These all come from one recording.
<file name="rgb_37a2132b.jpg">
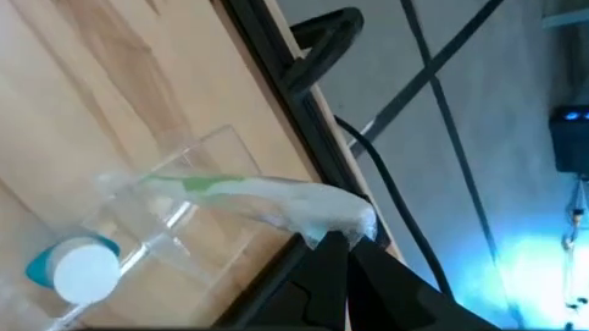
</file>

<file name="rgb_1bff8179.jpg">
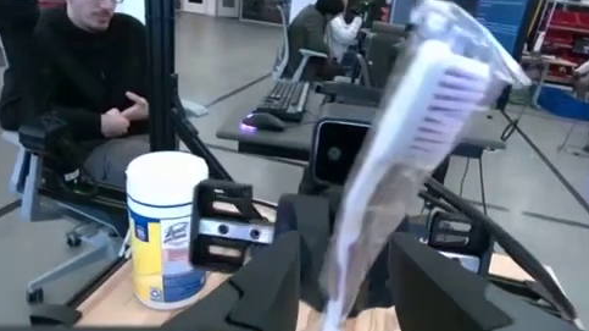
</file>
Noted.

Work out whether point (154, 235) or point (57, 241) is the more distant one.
The more distant is point (57, 241).

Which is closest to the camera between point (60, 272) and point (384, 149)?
Point (384, 149) is closest.

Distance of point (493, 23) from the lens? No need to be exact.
Its depth is about 87 centimeters.

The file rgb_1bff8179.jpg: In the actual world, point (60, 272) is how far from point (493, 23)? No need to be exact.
Roughly 184 centimeters in a straight line.

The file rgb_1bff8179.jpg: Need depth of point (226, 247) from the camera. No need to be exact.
I'd estimate 26 centimeters.

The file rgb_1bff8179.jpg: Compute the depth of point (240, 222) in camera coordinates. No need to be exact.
It's 25 centimeters away.

